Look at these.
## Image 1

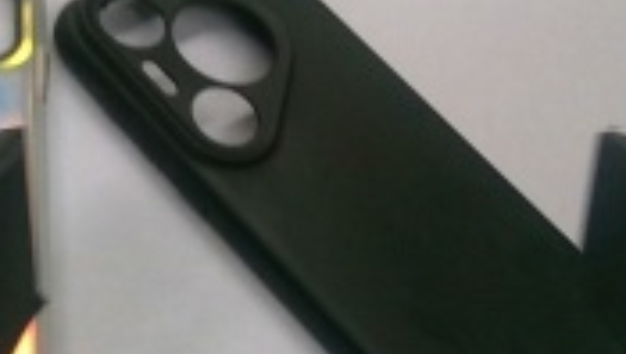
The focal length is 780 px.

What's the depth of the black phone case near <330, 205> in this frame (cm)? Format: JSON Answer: {"answer_cm": 19}
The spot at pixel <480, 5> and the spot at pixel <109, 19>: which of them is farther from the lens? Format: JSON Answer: {"answer": "spot at pixel <480, 5>"}
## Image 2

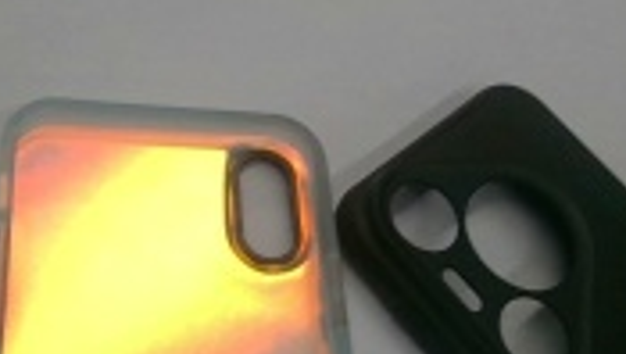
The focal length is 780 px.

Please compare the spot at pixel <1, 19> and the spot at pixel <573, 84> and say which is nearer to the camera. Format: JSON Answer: {"answer": "spot at pixel <1, 19>"}
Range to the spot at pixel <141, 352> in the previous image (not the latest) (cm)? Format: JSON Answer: {"answer_cm": 17}
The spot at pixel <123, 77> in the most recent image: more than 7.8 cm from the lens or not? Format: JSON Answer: {"answer": true}
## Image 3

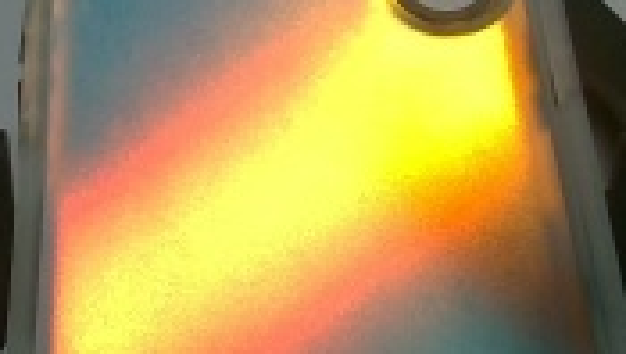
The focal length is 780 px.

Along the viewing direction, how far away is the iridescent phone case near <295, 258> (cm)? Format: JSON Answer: {"answer_cm": 9}
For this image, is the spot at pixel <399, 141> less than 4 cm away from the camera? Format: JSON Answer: {"answer": false}
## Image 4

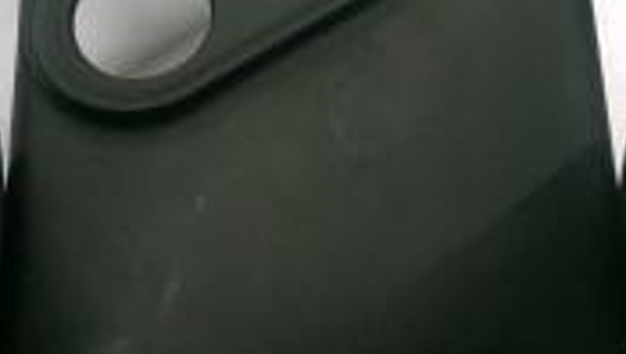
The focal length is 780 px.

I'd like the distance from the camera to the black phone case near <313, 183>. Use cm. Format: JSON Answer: {"answer_cm": 9}
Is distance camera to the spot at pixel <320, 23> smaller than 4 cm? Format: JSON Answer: {"answer": false}
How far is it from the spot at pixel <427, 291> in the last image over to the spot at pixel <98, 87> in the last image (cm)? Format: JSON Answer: {"answer_cm": 4}
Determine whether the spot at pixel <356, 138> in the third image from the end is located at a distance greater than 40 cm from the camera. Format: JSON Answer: {"answer": false}
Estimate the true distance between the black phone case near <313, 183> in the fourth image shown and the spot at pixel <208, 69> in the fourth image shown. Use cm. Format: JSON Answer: {"answer_cm": 2}
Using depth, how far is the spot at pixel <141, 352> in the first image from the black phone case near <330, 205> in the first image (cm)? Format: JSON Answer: {"answer_cm": 6}
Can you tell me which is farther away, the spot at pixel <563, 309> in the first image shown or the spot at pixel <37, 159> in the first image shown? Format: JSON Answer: {"answer": "spot at pixel <563, 309> in the first image shown"}
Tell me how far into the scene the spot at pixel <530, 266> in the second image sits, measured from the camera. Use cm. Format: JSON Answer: {"answer_cm": 20}
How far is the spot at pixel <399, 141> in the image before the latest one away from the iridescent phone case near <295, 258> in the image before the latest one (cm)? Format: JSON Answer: {"answer_cm": 2}
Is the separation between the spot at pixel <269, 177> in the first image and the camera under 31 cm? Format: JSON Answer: {"answer": true}
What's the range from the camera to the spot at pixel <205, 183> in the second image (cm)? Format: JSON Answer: {"answer_cm": 18}
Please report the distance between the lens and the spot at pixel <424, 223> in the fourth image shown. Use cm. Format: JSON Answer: {"answer_cm": 9}
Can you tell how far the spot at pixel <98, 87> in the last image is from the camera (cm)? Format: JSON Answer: {"answer_cm": 9}
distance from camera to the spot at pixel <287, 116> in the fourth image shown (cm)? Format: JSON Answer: {"answer_cm": 9}
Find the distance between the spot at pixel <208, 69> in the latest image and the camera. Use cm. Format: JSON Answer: {"answer_cm": 9}
